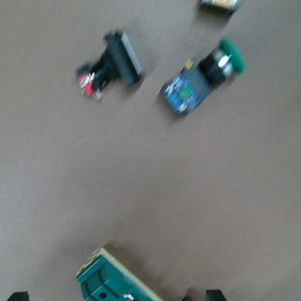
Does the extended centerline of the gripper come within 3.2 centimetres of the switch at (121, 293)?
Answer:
No.
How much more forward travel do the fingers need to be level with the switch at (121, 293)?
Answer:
It's 0.165 metres.
